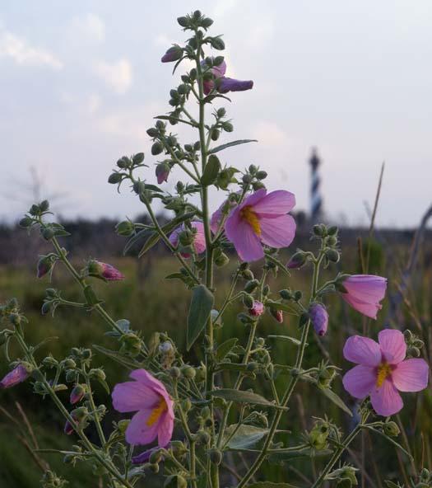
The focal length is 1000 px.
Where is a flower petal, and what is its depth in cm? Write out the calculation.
Position in the image: (243, 237)
Opposite edges: (230, 213), (256, 260)
Apparent span = sqrt((256 - 230)**2 + (260 - 213)**2) = 54 px
True span ~ 3.8 cm
Distance from the camera = focal length * true span / apparent span = 1000 * 3.8 / 54 = 70.4 cm
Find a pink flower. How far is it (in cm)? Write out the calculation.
Position in the image: (383, 371)
Opposite edges: (346, 340), (419, 391)
Apparent span = sqrt((419 - 346)**2 + (391 - 340)**2) = 89 px
True span ~ 6.5 cm
Distance from the camera = focal length * true span / apparent span = 1000 * 6.5 / 89 = 73.0 cm
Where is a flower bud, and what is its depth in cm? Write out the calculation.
Position in the image: (318, 318)
Opposite edges: (315, 303), (322, 335)
Apparent span = sqrt((322 - 315)**2 + (335 - 303)**2) = 33 px
True span ~ 2.3 cm
Distance from the camera = focal length * true span / apparent span = 1000 * 2.3 / 33 = 69.7 cm
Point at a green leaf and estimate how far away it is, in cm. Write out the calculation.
Position in the image: (243, 397)
Opposite edges: (211, 391), (287, 409)
Apparent span = sqrt((287 - 211)**2 + (409 - 391)**2) = 78 px
True span ~ 5.4 cm
Distance from the camera = focal length * true span / apparent span = 1000 * 5.4 / 78 = 69.2 cm
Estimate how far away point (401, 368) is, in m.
0.745
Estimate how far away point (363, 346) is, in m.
0.734
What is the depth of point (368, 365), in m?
0.736
